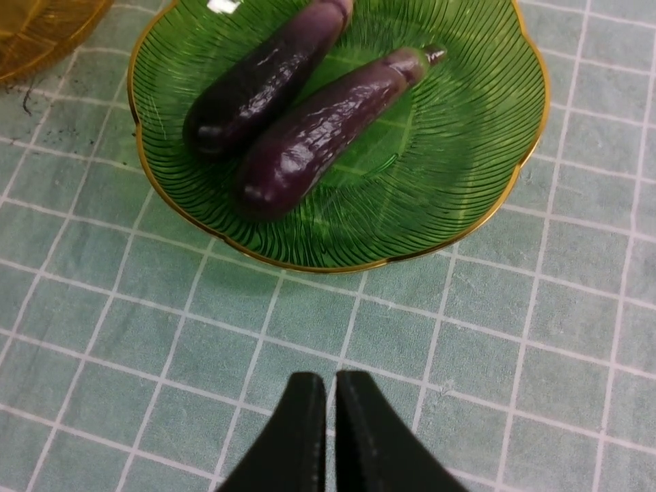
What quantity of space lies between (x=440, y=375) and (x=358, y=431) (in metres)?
0.263

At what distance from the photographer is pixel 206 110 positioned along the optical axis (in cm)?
37.2

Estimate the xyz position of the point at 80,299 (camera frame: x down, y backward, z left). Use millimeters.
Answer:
(32, -367, 148)

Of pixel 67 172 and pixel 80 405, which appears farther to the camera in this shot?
pixel 67 172

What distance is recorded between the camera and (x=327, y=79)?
41.8 cm

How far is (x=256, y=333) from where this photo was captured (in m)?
0.355

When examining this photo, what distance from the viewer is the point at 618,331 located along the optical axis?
0.351m

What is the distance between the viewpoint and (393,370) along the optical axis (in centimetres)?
34.6

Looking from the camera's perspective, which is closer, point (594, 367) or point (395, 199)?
point (594, 367)

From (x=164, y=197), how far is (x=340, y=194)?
10.9 centimetres

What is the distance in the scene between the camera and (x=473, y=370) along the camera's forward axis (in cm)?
34.5

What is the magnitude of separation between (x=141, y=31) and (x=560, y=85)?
28.7 centimetres

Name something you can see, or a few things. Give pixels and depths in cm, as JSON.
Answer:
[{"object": "green plate", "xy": [471, 171], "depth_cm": 38.2}]

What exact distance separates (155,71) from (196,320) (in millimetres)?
164

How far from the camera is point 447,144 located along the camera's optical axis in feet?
1.305

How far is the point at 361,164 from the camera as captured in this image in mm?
397

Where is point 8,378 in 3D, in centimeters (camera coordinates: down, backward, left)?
(7.6, -35.1, 18.4)

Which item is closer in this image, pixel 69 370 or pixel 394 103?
pixel 69 370
